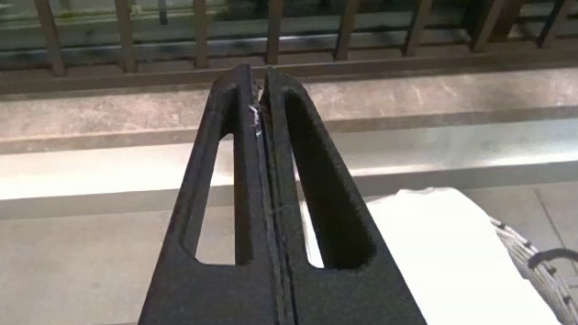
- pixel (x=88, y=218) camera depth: 121 cm
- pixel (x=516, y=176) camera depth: 134 cm
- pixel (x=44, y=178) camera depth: 112 cm
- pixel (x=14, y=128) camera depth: 100 cm
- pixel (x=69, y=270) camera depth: 114 cm
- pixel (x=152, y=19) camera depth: 99 cm
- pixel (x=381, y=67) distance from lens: 111 cm
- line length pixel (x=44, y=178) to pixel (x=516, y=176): 97 cm
